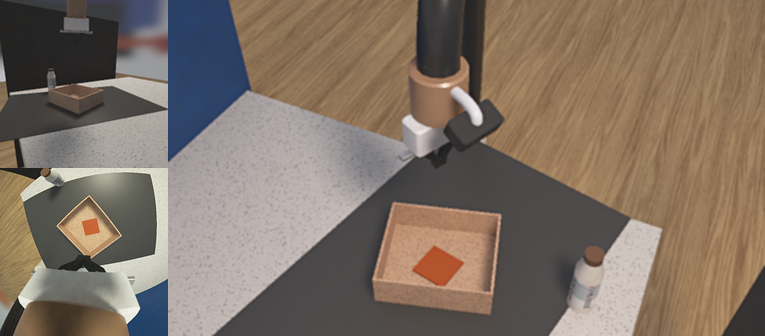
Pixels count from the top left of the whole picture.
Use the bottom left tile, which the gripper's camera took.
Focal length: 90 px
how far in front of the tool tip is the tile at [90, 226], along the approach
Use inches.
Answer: about 9.2 inches
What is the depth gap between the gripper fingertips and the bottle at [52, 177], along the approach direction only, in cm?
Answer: about 14.7 centimeters
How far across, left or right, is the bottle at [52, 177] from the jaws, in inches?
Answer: 4.3 inches to the left
